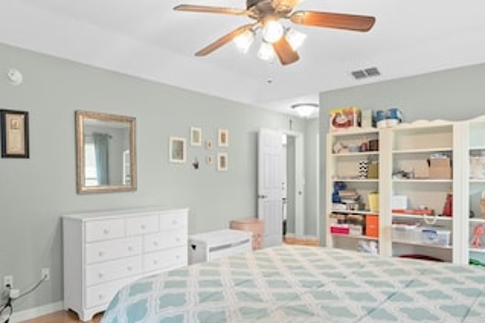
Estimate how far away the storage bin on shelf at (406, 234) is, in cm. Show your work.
Endpoints: (391, 232), (421, 233)
Physical size ≈ 31.0 cm
Apparent size = √((421 - 391)² + (233 - 232)²) = 30 px
Focal length ≈ 350 px
Depth = focal length × physical size / apparent size = 350 × 31.0 / 30 = 361.7 cm
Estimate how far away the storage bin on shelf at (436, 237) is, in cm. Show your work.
Endpoints: (421, 234), (450, 238)
Physical size ≈ 29.9 cm
Apparent size = √((450 - 421)² + (238 - 234)²) = 29 px
Depth = focal length × physical size / apparent size = 350 × 29.9 / 29 = 360.9 cm
